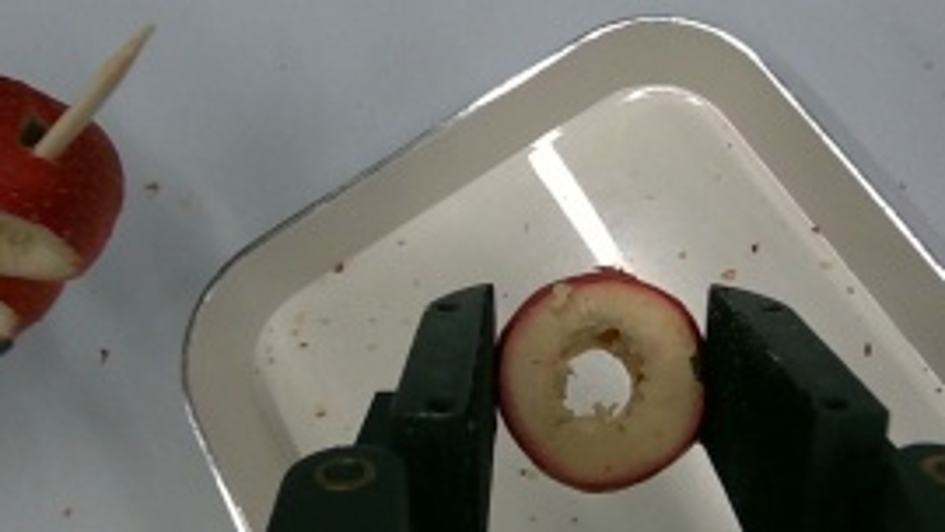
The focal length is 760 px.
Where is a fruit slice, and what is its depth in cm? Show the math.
Pixel: (603, 446)
Opposite edges: (593, 275), (607, 488)
Span in the image = sqrt((607 - 593)**2 + (488 - 275)**2) = 213 px
Real span ~ 2.3 cm
Depth = focal length * real span / span in the image = 760 * 2.3 / 213 = 8.2 cm
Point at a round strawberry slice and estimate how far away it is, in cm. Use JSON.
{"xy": [12, 211], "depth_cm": 9.9}
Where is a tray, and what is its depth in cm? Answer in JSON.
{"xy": [642, 159], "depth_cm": 18.6}
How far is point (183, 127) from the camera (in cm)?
21.2
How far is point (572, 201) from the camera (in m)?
0.186
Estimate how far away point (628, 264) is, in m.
0.179
